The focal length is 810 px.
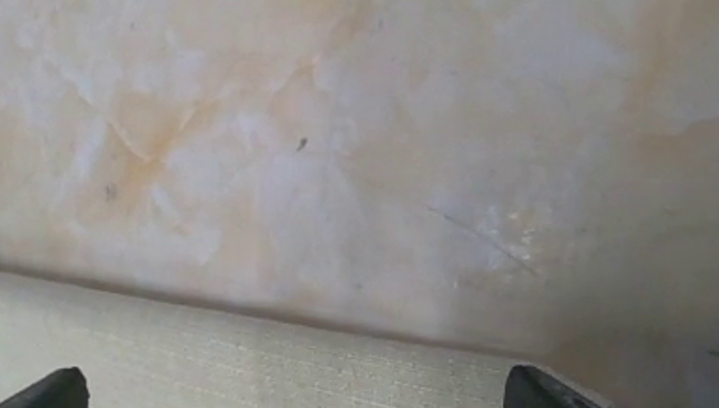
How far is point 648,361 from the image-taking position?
0.440ft

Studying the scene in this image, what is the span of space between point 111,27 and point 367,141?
10.9 cm

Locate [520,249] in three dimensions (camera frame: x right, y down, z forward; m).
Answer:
(0.029, 0.008, 0.150)

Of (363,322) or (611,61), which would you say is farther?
(363,322)

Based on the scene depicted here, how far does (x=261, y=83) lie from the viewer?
198mm

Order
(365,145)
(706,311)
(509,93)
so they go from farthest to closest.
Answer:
(365,145)
(509,93)
(706,311)

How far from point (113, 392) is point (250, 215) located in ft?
0.297

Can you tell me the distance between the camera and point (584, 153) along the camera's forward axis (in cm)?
14.1

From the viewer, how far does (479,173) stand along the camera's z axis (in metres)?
0.156

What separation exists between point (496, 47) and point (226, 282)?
96 millimetres

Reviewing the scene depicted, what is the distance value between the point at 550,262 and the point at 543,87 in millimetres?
31

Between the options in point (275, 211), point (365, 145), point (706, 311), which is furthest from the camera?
point (275, 211)

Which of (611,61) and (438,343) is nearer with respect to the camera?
(611,61)

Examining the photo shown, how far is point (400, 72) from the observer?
0.551 feet

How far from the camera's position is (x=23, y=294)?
0.293 m

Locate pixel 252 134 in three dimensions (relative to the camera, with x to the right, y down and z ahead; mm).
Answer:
(-26, -17, 201)

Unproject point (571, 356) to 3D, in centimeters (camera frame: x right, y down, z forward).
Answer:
(3.7, 2.7, 14.4)

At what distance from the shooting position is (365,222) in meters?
0.176

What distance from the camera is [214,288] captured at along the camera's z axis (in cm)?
21.4

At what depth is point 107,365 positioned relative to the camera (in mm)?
253

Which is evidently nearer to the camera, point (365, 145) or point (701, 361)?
point (701, 361)

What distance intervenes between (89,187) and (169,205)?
0.045 m

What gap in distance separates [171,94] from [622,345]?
13.9 centimetres
